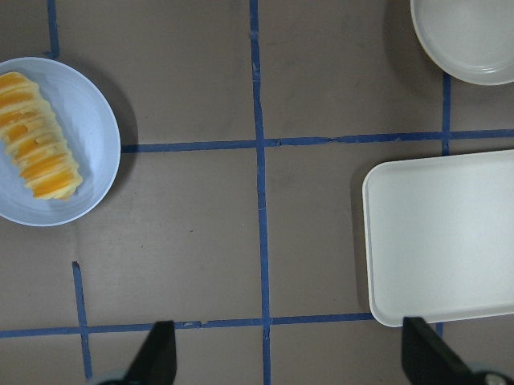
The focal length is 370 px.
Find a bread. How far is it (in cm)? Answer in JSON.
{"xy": [36, 136], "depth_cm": 42.6}
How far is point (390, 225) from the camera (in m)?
0.49
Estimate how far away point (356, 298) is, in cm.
50.4
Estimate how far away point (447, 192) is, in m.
0.48
